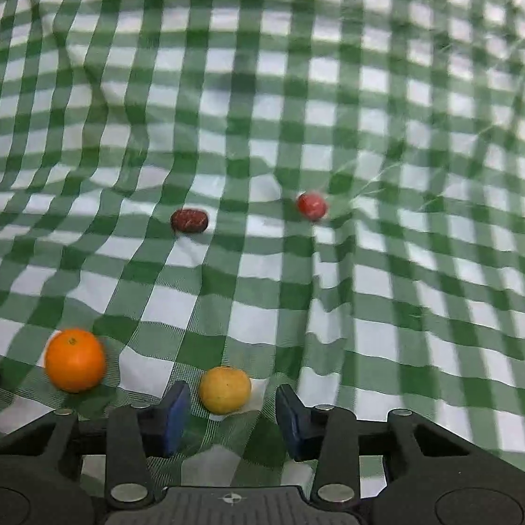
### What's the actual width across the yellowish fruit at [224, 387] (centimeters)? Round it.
3

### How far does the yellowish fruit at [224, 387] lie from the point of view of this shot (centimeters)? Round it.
18

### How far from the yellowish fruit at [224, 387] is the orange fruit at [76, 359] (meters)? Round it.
0.08

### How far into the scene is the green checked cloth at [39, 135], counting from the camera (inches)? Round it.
15

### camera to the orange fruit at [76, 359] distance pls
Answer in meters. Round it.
0.18

